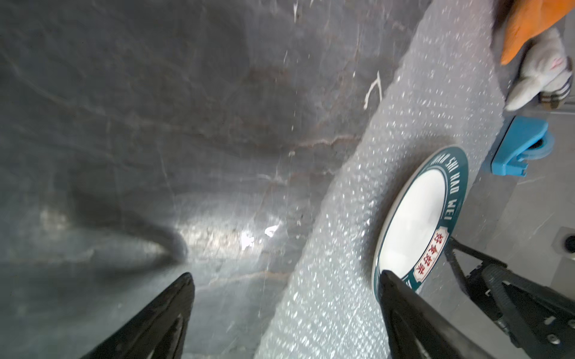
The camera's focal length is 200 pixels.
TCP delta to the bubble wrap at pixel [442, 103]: 0.157 metres to the right; 0.056 metres up; 0.148 metres forward
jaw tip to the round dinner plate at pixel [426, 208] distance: 0.221 metres
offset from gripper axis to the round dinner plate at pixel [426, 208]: 0.167 metres to the right; 0.055 metres down
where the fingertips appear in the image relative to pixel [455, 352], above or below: above
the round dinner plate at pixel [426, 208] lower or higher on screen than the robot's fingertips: higher
